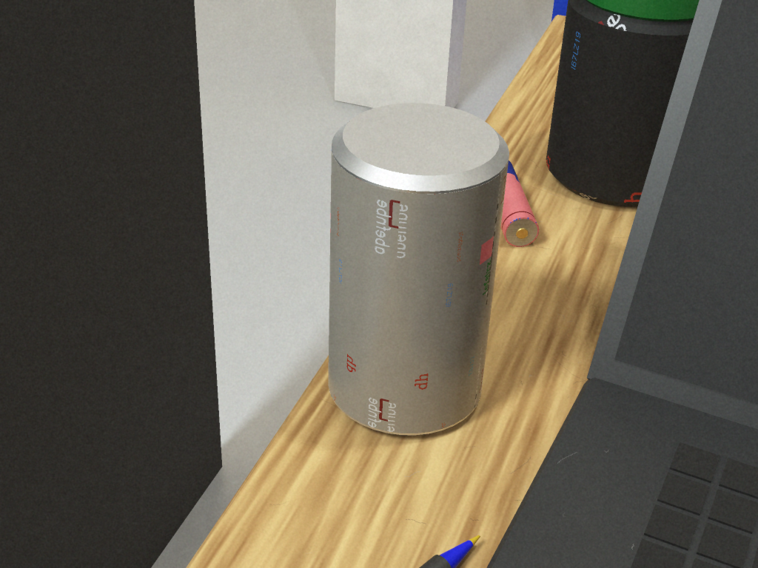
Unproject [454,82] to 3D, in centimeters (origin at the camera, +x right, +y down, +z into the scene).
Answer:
(13.9, -37.3, 205.0)

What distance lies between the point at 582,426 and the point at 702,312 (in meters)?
0.070

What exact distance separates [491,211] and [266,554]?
0.488 feet

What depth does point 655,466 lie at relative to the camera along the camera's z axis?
0.429 m

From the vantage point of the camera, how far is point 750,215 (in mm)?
452

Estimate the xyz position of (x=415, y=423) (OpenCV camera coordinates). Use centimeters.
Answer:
(1.5, 5.6, 44.6)

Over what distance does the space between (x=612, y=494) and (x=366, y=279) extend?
0.122 metres

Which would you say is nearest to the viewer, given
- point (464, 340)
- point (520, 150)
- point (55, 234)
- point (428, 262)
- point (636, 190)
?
point (428, 262)

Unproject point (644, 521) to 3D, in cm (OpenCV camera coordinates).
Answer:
(9.7, 8.7, 40.5)

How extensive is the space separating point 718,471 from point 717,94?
15.4 cm

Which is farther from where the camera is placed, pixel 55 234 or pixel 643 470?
pixel 55 234

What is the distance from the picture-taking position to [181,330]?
3.622ft

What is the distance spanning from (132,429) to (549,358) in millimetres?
640

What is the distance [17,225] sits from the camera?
801mm

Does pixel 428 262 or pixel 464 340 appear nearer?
pixel 428 262

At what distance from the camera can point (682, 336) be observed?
460 millimetres

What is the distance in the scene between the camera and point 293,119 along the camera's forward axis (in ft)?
6.686

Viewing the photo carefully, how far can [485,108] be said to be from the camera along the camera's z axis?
2106mm

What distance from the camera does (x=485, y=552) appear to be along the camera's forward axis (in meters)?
0.406

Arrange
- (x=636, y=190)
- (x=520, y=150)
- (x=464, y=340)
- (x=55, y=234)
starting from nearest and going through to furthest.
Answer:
(x=464, y=340) < (x=636, y=190) < (x=520, y=150) < (x=55, y=234)

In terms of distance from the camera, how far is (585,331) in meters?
0.518

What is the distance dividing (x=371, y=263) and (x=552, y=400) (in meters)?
0.119
